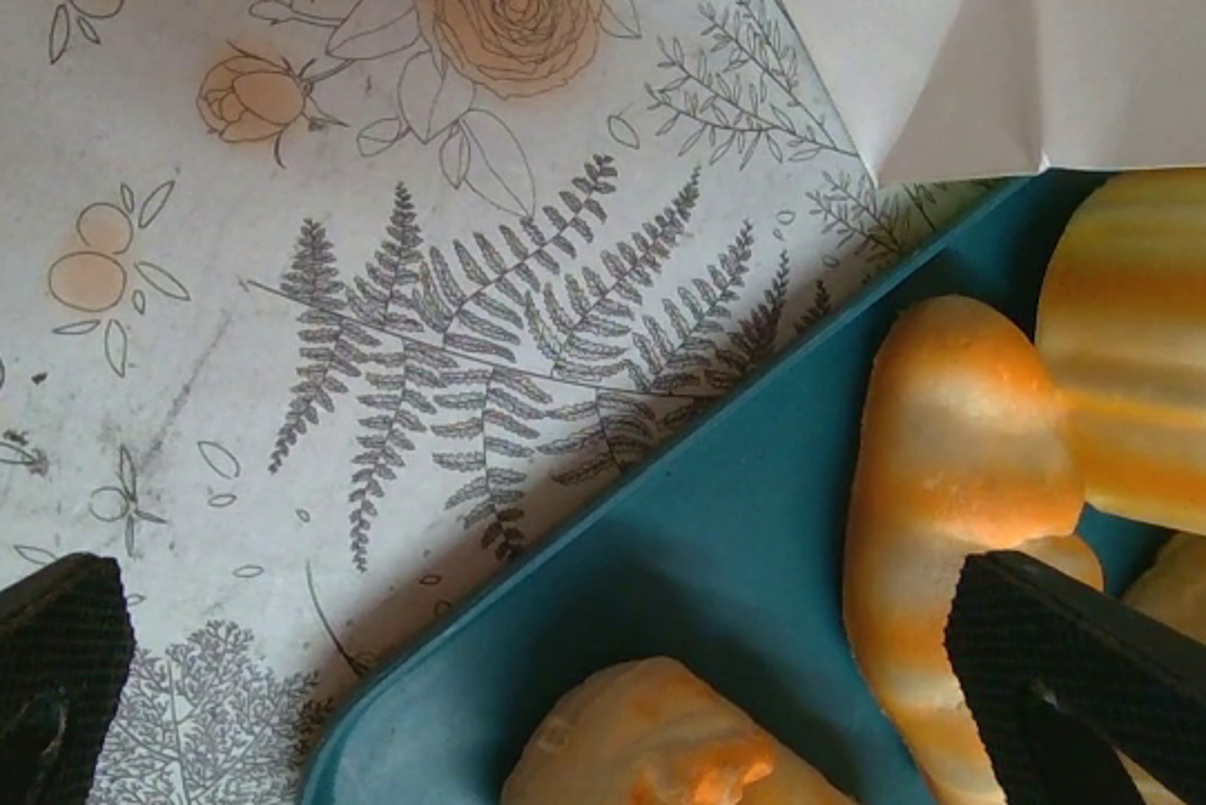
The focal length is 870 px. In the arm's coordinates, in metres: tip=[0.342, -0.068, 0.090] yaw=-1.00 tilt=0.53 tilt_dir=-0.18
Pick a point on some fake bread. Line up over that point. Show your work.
Fake bread: at (643, 750)
Where the gripper would land: (379, 427)
Error right in the picture: about 0.040 m
Error up in the picture: about -0.056 m
Picture right, in the arm's axes = (cos(yaw), sin(yaw)) = (cos(-1.00), sin(-1.00)) = (0.540, -0.841)
Picture up, in the arm's axes = (-sin(yaw), cos(yaw)) = (0.841, 0.540)
Move = error right * picture right + error up * picture up = 0.040 * (0.540, -0.841) + (-0.056) * (0.841, 0.540) = (-0.025, -0.064) m
Goal = tip + move = (0.342, -0.068) + (-0.025, -0.064) = (0.317, -0.132) m
Distance to move = sqrt((-0.025)^2 + (-0.064)^2) = 0.069 m
Already lined up (within 0.02 m)? 0.069 >= 0.02, so no
